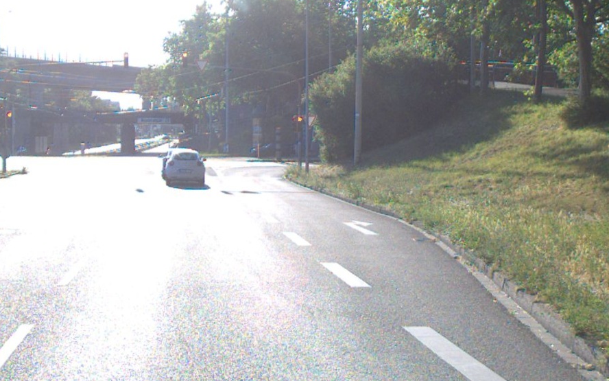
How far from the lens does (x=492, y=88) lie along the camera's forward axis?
63.5 meters

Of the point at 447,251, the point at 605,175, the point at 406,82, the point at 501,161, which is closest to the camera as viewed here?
the point at 447,251

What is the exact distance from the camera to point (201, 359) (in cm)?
831

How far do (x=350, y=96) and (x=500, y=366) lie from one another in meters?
54.8

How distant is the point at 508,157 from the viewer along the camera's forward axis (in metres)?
40.4

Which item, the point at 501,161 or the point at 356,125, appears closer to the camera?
the point at 501,161

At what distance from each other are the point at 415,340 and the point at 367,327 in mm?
862

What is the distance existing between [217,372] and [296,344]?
4.18 ft

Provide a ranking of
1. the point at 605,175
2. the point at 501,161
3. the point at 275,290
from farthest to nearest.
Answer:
the point at 501,161 > the point at 605,175 > the point at 275,290

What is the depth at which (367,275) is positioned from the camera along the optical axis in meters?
14.0

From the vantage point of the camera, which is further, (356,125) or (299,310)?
(356,125)

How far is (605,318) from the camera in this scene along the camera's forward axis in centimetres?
851

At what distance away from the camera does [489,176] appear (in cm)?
3673

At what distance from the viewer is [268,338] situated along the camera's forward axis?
29.5 ft

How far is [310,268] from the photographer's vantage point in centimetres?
1478

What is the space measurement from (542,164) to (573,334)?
2691 cm

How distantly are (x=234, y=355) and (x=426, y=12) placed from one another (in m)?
36.5

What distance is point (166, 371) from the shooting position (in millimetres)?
7682

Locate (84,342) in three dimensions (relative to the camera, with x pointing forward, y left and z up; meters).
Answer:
(8.75, 1.75, -1.16)

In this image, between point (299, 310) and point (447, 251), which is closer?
point (299, 310)

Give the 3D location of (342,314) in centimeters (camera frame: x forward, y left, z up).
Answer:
(1058, -35, -112)

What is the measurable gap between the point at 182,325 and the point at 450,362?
8.48 ft

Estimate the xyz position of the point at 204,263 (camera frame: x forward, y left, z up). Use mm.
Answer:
(15008, 1363, -951)
